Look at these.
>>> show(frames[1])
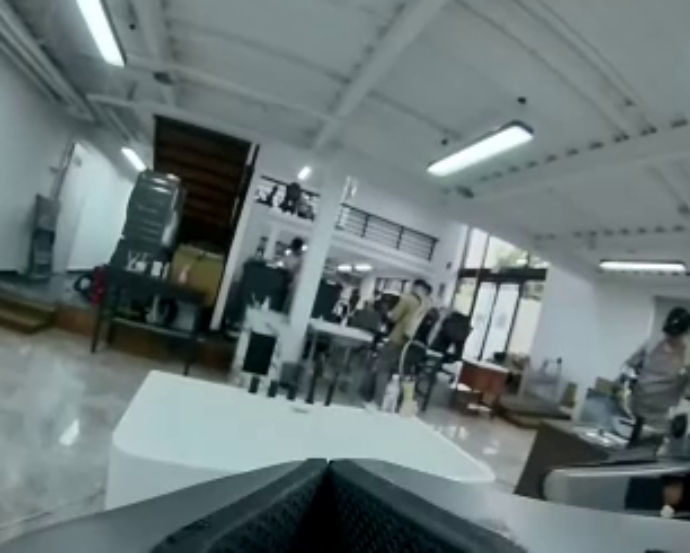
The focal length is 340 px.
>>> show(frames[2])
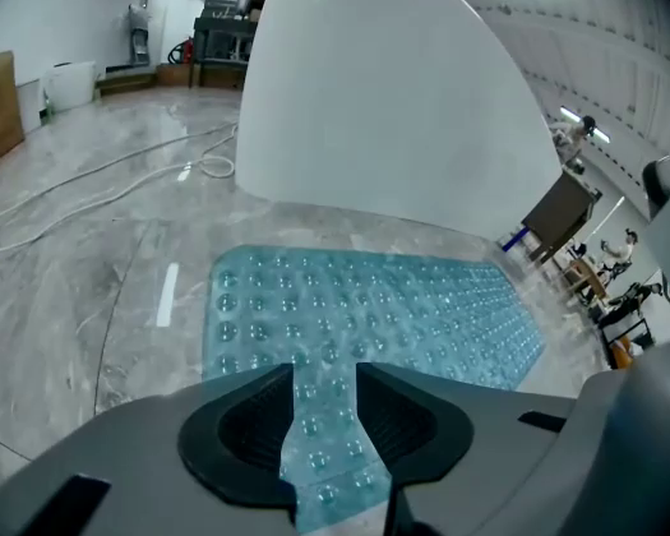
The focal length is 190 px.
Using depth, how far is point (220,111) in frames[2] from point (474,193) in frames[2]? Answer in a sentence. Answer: The direct distance between point (220,111) in frames[2] and point (474,193) in frames[2] works out to 4.5 feet.
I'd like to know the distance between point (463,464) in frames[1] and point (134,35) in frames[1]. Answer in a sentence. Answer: The actual distance between point (463,464) in frames[1] and point (134,35) in frames[1] is close to 12.8 feet.
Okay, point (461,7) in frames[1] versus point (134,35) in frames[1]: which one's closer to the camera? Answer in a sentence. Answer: The nearer to the camera, of point (461,7) in frames[1] and point (134,35) in frames[1], is point (461,7) in frames[1].
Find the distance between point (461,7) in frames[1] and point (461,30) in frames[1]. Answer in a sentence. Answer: The straight-line distance between point (461,7) in frames[1] and point (461,30) in frames[1] is 0.6 feet.
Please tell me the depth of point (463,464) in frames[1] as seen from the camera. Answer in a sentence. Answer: Point (463,464) in frames[1] appears at a camera distance of 4.5 feet.
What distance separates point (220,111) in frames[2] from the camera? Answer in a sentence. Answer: Point (220,111) in frames[2] is at a depth of 2.8 feet.
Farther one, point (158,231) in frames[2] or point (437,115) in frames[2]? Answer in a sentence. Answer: Measured from the camera, the farther of point (158,231) in frames[2] and point (437,115) in frames[2] is point (437,115) in frames[2].
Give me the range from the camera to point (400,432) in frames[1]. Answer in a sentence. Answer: Point (400,432) in frames[1] has a depth from the camera of 5.2 feet.
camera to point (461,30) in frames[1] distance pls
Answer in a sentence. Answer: The distance from the camera to point (461,30) in frames[1] is 6.0 feet.
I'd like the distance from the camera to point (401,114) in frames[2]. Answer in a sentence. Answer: Point (401,114) in frames[2] is at a depth of 1.1 feet.
